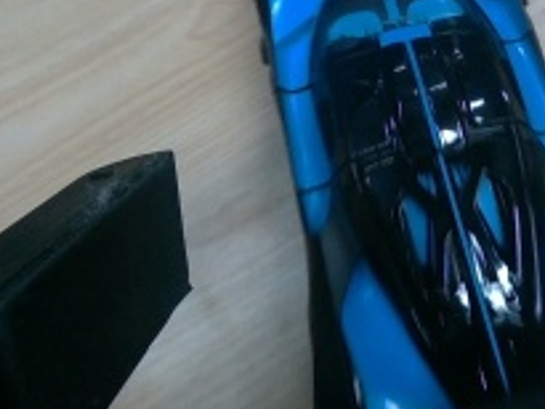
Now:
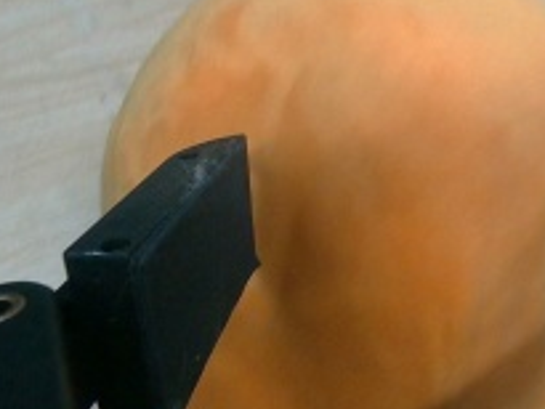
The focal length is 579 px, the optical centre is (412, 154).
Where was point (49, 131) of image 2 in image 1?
out of view
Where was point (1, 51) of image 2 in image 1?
out of view
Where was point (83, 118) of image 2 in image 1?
out of view
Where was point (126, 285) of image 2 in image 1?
on the gripper
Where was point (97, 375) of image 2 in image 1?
on the gripper
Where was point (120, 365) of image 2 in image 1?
on the gripper
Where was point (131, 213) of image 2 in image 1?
on the gripper
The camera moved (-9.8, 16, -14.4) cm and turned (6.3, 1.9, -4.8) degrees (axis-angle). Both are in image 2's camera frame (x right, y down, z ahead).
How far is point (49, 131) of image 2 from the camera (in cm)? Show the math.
Match in image 1: out of view, so can't triangulate
Estimated depth ~ 21.9 cm
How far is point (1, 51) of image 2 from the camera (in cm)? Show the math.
Match in image 1: out of view, so can't triangulate
Estimated depth ~ 23.7 cm
